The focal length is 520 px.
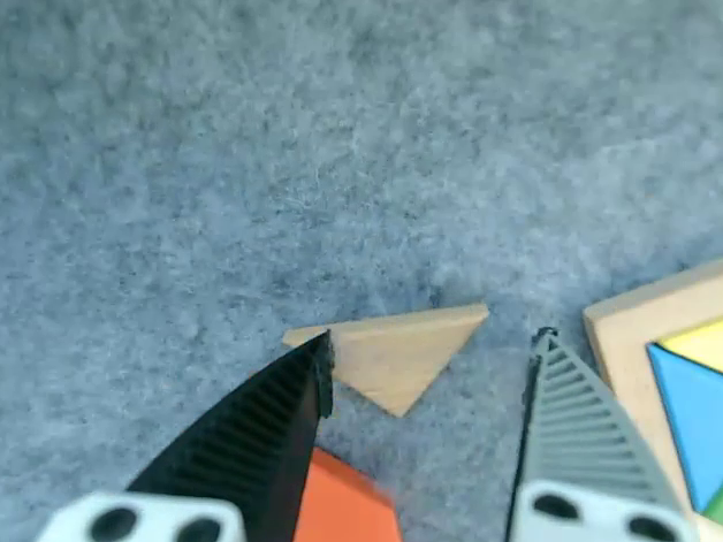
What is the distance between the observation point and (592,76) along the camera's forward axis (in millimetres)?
111

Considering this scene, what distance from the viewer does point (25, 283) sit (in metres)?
0.132

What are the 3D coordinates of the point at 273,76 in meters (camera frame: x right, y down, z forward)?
(-0.019, -0.043, 0.115)

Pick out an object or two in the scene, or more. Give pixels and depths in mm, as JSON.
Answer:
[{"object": "plain wooden triangle", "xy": [390, 356], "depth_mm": 122}]

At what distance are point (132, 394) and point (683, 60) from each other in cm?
15.1

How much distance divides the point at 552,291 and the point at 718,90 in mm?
54

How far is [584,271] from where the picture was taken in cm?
12.1

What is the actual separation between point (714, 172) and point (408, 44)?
7.2 centimetres

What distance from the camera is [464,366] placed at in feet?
0.425

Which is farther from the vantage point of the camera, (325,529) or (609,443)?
(325,529)

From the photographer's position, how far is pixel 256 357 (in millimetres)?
133

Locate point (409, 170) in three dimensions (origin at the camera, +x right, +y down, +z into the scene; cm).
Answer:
(1.1, -2.3, 11.8)

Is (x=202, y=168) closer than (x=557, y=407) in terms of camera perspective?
No

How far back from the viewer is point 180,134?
0.120m

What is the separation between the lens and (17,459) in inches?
5.74

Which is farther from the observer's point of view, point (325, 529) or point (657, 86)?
point (325, 529)

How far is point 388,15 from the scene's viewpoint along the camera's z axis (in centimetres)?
11.1
